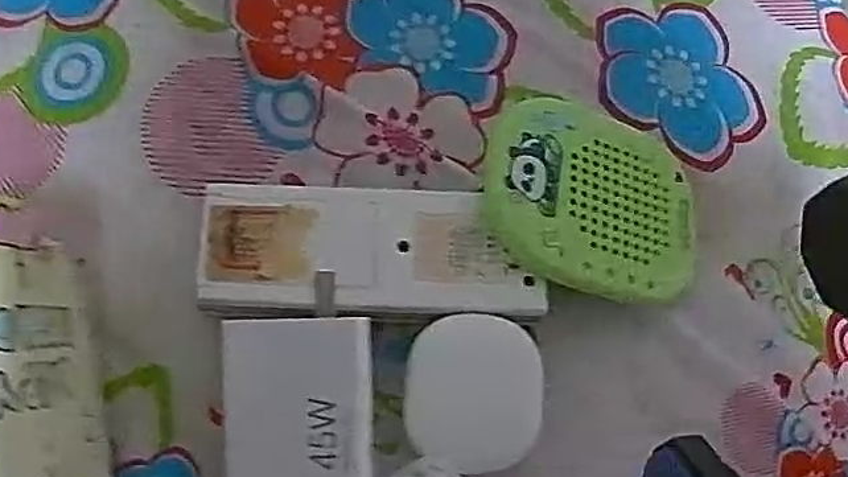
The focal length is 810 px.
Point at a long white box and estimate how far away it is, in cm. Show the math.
Pixel: (365, 249)
Opposite edges: (199, 249), (504, 254)
Apparent size = sqrt((504 - 199)**2 + (254 - 249)**2) = 305 px
Physical size ~ 10.6 cm
Distance from the camera = focal length * physical size / apparent size = 810 * 10.6 / 305 = 28.2 cm
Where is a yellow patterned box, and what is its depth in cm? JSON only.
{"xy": [36, 469], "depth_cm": 18.1}
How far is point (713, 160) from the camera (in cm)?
31.2
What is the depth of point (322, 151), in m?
0.318
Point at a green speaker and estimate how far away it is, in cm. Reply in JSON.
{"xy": [588, 197], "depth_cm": 28.3}
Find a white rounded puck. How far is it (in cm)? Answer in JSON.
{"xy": [472, 393], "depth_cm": 26.2}
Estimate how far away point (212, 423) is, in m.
0.274
